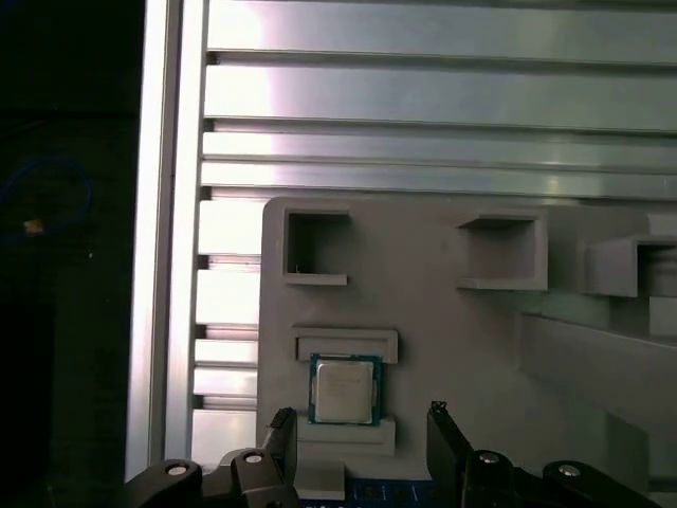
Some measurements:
Prompt: Pixel (58, 47) to pixel (343, 345), how far, in mm?
Response: 1330 millimetres

Prompt: From the camera's point of view, is pixel (189, 60) or pixel (58, 47) farther away?
Response: Pixel (58, 47)

Prompt: what is distance between pixel (507, 393) and pixel (286, 288)
Give it in mm.
Response: 136 millimetres

